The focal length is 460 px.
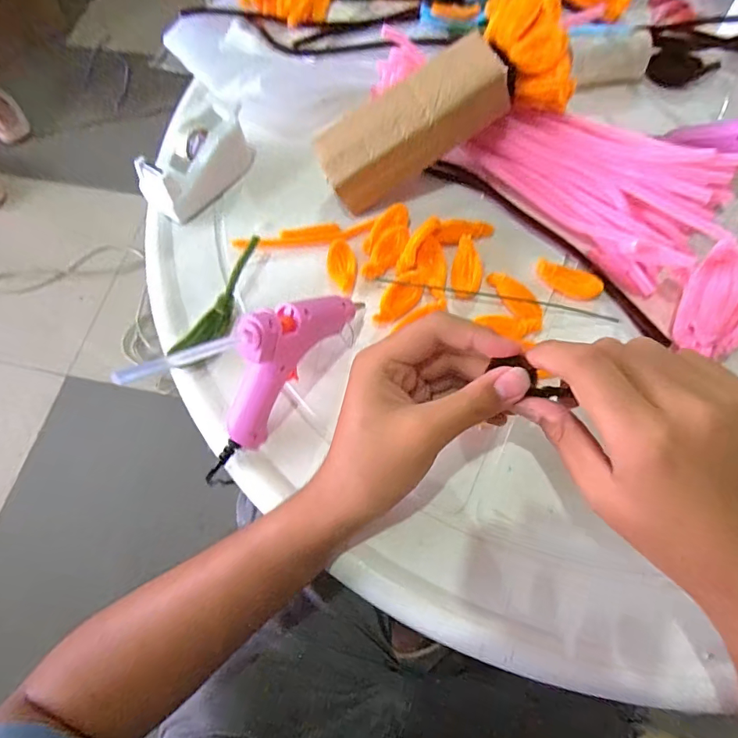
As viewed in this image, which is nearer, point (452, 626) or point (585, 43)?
point (452, 626)

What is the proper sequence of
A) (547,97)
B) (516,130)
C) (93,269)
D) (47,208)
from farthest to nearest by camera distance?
(47,208)
(93,269)
(516,130)
(547,97)

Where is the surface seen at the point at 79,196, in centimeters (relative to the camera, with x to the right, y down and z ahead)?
(-94.3, -55.4, 158.2)

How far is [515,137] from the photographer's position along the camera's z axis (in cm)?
40.3

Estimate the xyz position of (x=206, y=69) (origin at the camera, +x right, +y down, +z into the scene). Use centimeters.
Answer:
(-16.9, -31.1, 51.5)

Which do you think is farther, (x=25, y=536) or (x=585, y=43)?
(x=25, y=536)

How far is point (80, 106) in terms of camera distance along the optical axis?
152.9 centimetres

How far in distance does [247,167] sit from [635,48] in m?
0.382

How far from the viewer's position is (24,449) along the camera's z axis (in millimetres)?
1243

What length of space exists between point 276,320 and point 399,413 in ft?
0.327

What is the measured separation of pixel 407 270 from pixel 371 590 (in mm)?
250

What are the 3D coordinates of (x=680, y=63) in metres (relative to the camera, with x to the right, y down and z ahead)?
(0.304, -0.294, 0.462)

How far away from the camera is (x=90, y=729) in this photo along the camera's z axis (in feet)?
0.877

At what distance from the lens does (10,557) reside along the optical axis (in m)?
1.015

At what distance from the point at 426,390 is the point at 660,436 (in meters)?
0.131

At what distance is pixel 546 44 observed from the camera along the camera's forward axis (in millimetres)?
342

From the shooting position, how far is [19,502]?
102.9 cm

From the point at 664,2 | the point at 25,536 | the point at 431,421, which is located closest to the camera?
the point at 431,421

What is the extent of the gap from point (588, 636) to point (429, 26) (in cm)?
57.5

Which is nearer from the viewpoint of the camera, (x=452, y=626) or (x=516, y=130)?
(x=452, y=626)

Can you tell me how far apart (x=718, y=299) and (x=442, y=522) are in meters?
0.246

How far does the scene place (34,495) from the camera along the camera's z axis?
104.6cm

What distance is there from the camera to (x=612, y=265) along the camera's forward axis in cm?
37.8
